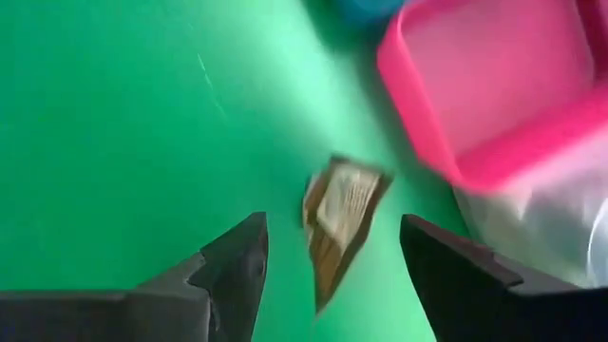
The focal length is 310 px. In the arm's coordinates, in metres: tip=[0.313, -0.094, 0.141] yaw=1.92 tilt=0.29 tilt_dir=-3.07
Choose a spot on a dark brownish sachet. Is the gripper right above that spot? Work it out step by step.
Dark brownish sachet: pixel (337, 223)
Spot straight below the gripper: (307, 180)
Gap right in the image ≈ 0.011 m
Gap up in the image ≈ -0.016 m
Image right, in the arm's axes = (cos(yaw), sin(yaw)) = (cos(1.92), sin(1.92)) = (-0.342, 0.940)
Image up, in the arm's axes = (-sin(yaw), cos(yaw)) = (-0.940, -0.342)
Move = gap right · image right + gap up · image up = 0.011 · (-0.342, 0.940) + (-0.016) · (-0.940, -0.342) = (0.011, 0.016) m
New position = tip + move = (0.313, -0.094) + (0.011, 0.016) = (0.324, -0.078) m
Length of the move = √(0.011² + 0.016²) = 0.019 m
Lined up (within 0.02 m)? 0.019 < 0.02, so yes
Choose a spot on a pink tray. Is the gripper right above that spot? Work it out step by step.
Pink tray: pixel (494, 85)
Spot straight below the gripper: (307, 180)
Gap right in the image ≈ 0.151 m
Gap up in the image ≈ 0.077 m
Image right, in the arm's axes = (cos(yaw), sin(yaw)) = (cos(1.92), sin(1.92)) = (-0.342, 0.940)
Image up, in the arm's axes = (-sin(yaw), cos(yaw)) = (-0.940, -0.342)
Move = gap right · image right + gap up · image up = 0.151 · (-0.342, 0.940) + 0.077 · (-0.940, -0.342) = (-0.124, 0.116) m
New position = tip + move = (0.313, -0.094) + (-0.124, 0.116) = (0.189, 0.022) m
Length of the move = √((-0.124)² + 0.116²) = 0.170 m
Lined up (within 0.02 m)? 0.170 ≥ 0.02, so no
